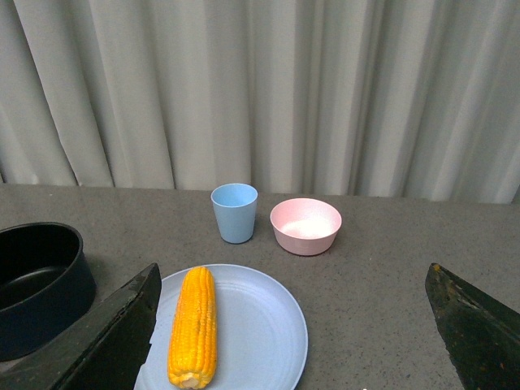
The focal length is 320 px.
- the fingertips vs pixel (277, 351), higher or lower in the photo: higher
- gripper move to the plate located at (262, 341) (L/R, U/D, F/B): 0.6 cm left, then 27.6 cm down, then 17.6 cm forward
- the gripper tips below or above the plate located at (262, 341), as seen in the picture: above
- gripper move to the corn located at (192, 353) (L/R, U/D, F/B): 7.8 cm left, then 23.3 cm down, then 13.0 cm forward
